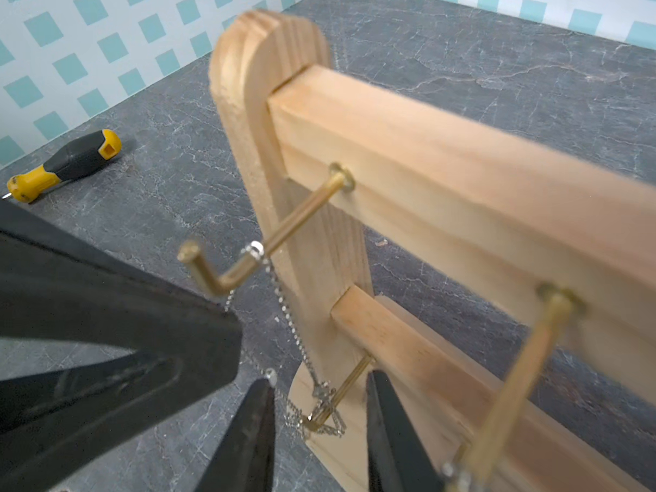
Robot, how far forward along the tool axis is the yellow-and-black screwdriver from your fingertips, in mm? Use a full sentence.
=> The gripper's remaining advance to be level with the yellow-and-black screwdriver is 283 millimetres.
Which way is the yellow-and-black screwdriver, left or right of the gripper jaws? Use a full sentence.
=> With respect to the fingers, the yellow-and-black screwdriver is located on the left.
